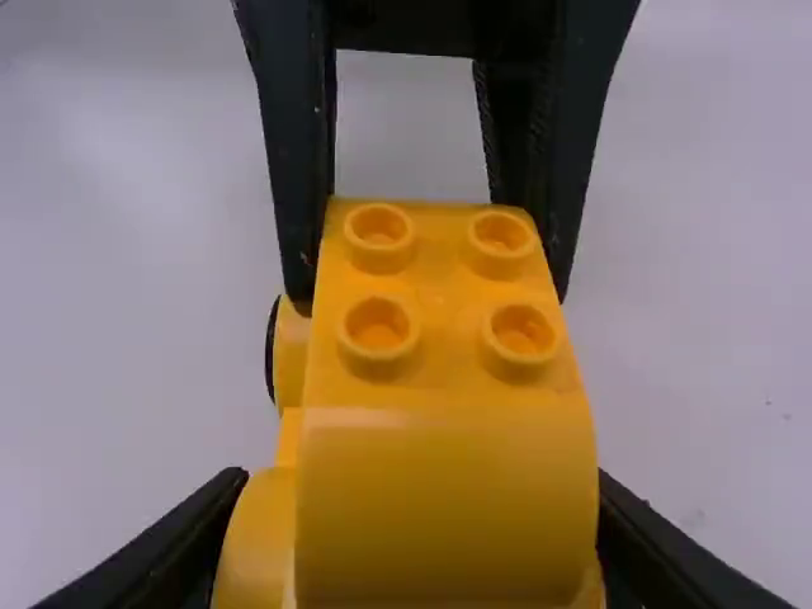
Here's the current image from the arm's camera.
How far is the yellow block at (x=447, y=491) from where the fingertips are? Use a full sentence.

Distance from the claw tips to the yellow block at (x=447, y=491) is estimated at 4.3 centimeters.

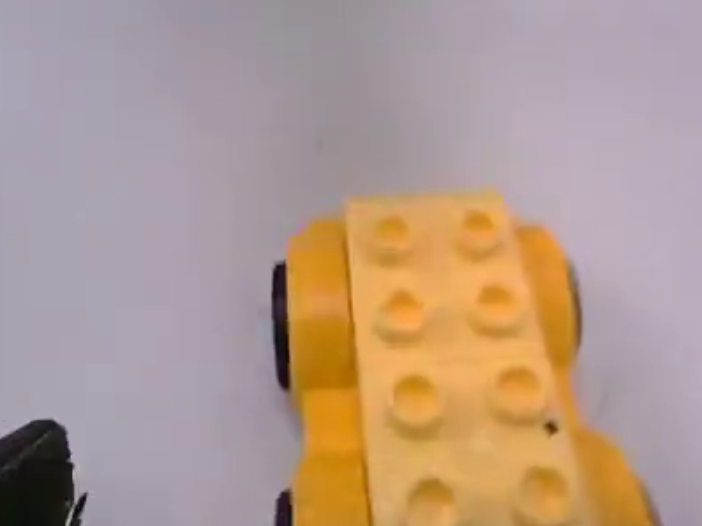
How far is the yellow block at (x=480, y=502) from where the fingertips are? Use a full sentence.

Distance from the claw tips to the yellow block at (x=480, y=502) is estimated at 1.4 centimeters.

